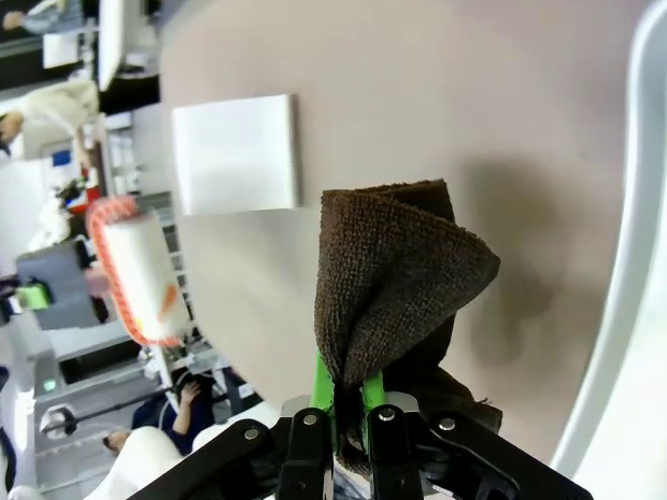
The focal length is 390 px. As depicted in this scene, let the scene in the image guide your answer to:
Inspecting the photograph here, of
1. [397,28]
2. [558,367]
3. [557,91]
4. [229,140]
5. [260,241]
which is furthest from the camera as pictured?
[260,241]

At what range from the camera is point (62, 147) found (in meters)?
3.55

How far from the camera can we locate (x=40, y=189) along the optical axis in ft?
11.71

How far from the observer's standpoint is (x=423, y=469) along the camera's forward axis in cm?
9.9

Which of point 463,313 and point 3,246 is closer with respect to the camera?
point 463,313

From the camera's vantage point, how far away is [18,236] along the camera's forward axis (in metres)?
3.52

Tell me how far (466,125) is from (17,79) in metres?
5.05

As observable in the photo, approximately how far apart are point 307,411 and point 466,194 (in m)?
0.17

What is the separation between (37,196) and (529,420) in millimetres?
4913

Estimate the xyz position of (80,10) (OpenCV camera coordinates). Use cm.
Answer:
(-233.8, -223.3, 258.6)

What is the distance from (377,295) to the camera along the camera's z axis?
0.425 feet

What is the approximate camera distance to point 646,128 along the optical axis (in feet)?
0.39

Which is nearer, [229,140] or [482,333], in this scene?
[482,333]

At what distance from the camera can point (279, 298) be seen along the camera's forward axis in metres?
0.45

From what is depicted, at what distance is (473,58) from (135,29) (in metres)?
1.55

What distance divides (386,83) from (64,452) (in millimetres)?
4985

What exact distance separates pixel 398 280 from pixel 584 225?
0.12 meters

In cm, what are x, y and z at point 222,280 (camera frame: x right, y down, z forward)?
(-17.4, 4.7, 59.8)

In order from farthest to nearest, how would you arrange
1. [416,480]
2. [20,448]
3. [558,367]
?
1. [20,448]
2. [558,367]
3. [416,480]

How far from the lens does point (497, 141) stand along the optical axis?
0.20 meters

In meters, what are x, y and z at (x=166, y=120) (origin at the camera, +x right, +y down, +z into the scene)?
(-0.318, -0.247, 0.676)

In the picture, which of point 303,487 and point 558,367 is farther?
point 558,367

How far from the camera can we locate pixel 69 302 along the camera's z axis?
0.30m
